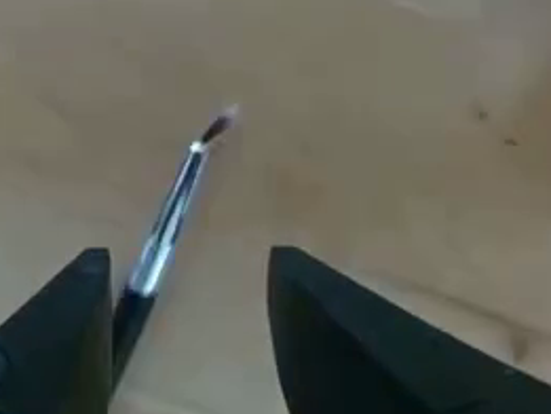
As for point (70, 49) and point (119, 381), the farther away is point (119, 381).
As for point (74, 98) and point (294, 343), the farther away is point (74, 98).
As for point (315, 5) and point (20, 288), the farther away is point (20, 288).
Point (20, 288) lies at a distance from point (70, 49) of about 0.05 meters.
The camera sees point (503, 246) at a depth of 0.13 meters.
